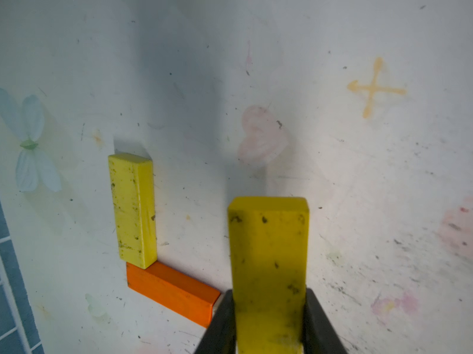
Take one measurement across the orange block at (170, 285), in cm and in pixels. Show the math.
Physical size ≈ 3.3 cm
Edge pixels: (162, 305), (178, 271)
Size in the image = √((178 − 162)² + (305 − 271)²) = 38 px
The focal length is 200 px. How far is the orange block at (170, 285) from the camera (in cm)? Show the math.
Depth = focal length × physical size / size in the image = 200 × 3.3 / 38 = 17.4 cm
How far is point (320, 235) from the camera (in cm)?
12.8
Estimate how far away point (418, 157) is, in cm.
10.0
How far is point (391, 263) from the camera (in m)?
0.118
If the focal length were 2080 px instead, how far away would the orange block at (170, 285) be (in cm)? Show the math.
Depth = focal length × physical size / size in the image = 2080 × 3.3 / 38 = 180.6 cm
